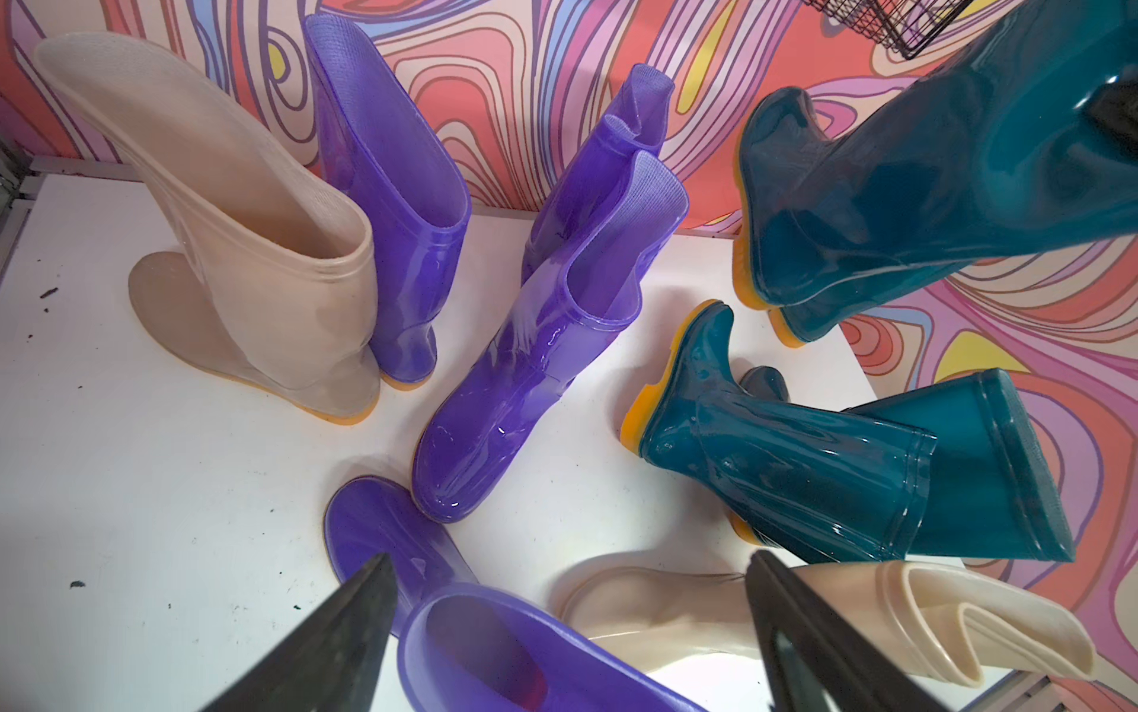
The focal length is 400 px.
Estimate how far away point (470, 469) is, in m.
0.376
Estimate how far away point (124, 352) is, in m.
0.361
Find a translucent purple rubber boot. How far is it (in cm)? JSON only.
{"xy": [566, 305], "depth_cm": 23.4}
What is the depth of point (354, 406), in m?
0.374
